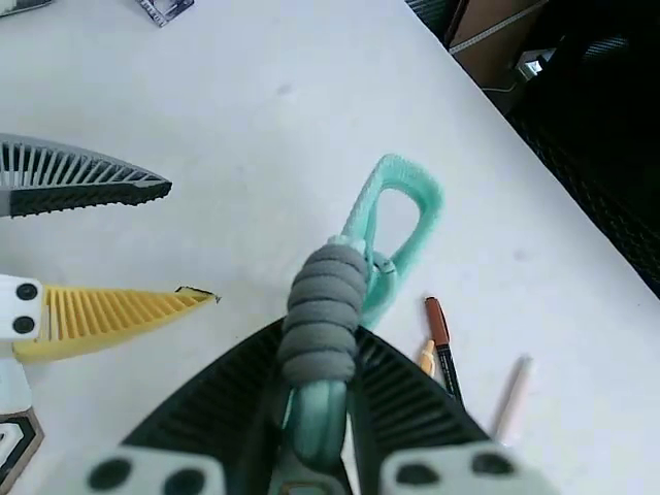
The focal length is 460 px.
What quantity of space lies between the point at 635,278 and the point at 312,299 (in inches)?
18.30

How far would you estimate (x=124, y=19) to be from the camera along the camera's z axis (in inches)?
17.27

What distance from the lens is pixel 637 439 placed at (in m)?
0.401

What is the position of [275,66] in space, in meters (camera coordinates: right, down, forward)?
(-0.064, -0.179, 0.460)

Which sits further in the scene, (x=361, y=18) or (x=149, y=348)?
(x=361, y=18)

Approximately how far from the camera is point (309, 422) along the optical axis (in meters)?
0.103

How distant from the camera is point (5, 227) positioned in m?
0.343

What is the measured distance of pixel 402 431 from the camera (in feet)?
0.288

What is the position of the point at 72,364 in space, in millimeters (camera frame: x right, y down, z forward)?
(-183, 80, 319)

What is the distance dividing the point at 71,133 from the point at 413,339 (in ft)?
1.076

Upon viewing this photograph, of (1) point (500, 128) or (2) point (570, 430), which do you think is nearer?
(2) point (570, 430)

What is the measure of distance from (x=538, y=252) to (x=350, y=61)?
10.69 inches

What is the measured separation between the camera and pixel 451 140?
0.478 m

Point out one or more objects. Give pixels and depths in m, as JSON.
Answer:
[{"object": "pen", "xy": [441, 340], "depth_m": 0.383}, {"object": "pale stick", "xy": [510, 398], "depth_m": 0.386}]

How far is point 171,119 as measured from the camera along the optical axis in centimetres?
41.0

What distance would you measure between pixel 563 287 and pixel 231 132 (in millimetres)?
340

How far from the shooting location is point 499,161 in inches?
19.01

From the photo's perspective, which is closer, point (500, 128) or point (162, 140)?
point (162, 140)
